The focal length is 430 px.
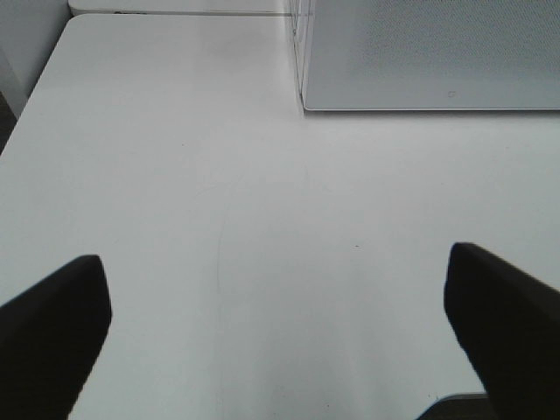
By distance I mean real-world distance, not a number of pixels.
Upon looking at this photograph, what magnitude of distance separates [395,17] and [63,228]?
38.1 centimetres

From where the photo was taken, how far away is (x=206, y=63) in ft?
1.973

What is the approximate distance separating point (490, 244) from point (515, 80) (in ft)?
0.670

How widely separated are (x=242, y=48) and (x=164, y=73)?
122 mm

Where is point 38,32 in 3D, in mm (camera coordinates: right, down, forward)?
(-321, -212, 585)

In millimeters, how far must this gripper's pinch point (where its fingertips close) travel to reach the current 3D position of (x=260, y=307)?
254

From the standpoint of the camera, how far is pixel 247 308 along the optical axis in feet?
1.195

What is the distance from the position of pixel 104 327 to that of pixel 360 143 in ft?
1.385

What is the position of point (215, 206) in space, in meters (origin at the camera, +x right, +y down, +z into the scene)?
(-0.063, 0.016, 0.435)

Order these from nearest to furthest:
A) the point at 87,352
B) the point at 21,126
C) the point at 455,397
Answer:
the point at 87,352, the point at 455,397, the point at 21,126

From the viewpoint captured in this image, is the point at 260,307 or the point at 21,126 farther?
the point at 21,126

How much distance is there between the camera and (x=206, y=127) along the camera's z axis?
1.687 feet

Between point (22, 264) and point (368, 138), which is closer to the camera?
point (22, 264)

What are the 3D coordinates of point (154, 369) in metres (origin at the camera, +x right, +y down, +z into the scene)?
(-0.094, 0.135, 0.329)

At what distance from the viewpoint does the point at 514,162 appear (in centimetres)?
48.9

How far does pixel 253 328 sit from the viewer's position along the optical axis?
35.3 cm

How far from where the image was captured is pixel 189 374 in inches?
12.92

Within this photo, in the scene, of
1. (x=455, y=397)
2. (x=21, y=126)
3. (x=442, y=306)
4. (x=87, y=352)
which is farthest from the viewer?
(x=21, y=126)

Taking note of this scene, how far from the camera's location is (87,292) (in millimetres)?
107

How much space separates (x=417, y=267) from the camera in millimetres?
398

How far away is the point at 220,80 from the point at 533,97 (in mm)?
384

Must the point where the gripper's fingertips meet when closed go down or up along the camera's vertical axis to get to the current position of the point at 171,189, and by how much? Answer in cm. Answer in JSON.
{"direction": "up", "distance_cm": 3.3}

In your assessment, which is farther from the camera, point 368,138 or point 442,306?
point 368,138

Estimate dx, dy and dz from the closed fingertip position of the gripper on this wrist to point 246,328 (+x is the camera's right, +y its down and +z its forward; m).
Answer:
(-0.026, 0.080, 0.232)

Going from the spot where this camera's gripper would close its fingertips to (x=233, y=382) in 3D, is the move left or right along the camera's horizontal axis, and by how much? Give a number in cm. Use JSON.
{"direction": "left", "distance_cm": 3.4}

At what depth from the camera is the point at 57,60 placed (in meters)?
0.593
